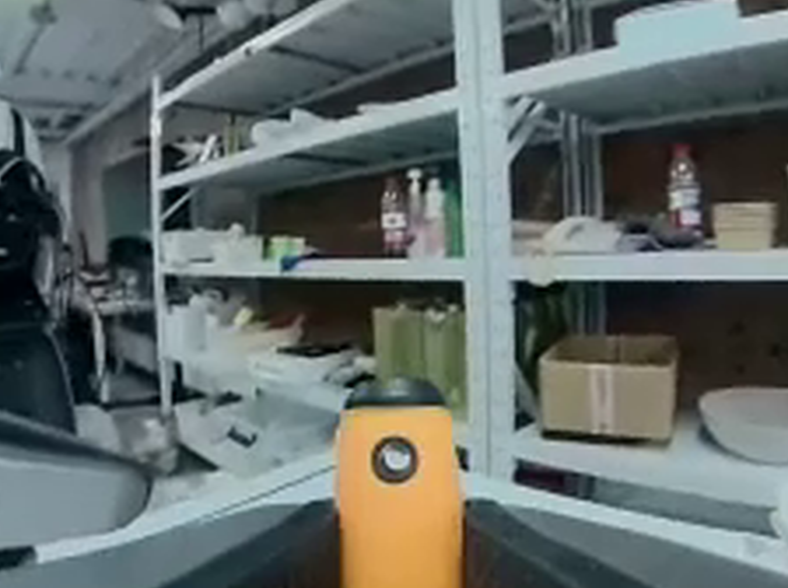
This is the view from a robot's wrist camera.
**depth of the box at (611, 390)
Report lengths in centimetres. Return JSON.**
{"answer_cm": 102.7}

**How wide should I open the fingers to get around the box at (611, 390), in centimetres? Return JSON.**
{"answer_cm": 27.4}

